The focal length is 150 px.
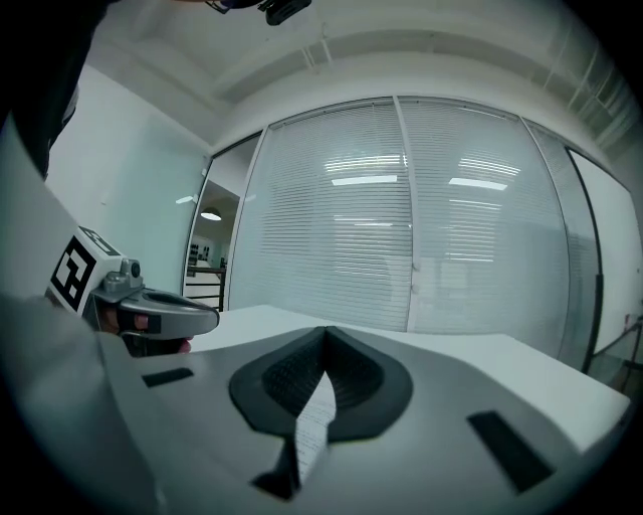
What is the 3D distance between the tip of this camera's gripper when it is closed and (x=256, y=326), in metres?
0.533

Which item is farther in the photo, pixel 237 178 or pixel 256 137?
pixel 237 178

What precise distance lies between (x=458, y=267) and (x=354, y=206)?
0.565 metres

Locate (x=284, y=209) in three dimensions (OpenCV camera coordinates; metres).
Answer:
(-0.244, -0.273, 0.899)

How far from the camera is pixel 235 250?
3.256ft

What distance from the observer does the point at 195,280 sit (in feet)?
6.805

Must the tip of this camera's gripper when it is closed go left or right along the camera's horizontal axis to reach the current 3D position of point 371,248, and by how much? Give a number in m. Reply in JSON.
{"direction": "right", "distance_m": 0.223}

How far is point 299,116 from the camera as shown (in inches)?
40.29

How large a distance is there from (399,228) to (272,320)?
2.290 ft

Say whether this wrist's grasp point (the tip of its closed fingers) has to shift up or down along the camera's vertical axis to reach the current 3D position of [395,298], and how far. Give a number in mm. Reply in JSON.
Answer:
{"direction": "down", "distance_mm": 139}

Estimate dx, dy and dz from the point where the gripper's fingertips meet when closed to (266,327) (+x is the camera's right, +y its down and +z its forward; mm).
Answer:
(-214, 229, 421)

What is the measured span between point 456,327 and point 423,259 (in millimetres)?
339

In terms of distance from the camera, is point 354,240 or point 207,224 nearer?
point 354,240

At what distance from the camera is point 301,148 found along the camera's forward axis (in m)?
0.957

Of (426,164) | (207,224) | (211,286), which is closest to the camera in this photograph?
(426,164)

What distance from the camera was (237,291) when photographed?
3.031 feet

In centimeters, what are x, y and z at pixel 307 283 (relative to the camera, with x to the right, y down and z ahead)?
(-8.4, 14.9, 76.2)

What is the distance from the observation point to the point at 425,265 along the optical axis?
58.1 centimetres

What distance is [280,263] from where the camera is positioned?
841mm

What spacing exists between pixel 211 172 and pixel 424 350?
257.0 cm

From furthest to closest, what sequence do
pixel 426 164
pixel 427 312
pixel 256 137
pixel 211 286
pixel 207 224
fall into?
1. pixel 207 224
2. pixel 211 286
3. pixel 256 137
4. pixel 426 164
5. pixel 427 312

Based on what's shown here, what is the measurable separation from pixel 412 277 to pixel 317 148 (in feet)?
3.176

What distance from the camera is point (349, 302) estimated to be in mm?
676

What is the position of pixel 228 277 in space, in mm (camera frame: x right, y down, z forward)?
(-676, 164, 960)

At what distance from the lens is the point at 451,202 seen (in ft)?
1.879

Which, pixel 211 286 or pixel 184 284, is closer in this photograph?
pixel 184 284

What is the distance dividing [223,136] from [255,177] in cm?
96.5
